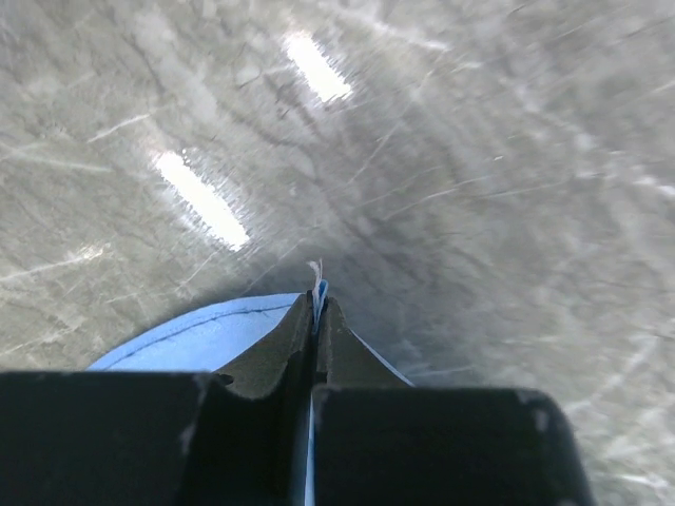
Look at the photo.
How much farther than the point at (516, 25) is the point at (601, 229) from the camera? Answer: 2.5 centimeters
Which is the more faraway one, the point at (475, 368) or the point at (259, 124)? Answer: the point at (475, 368)
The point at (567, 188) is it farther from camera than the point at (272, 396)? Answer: yes
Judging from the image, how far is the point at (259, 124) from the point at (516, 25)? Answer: 11.3 centimeters
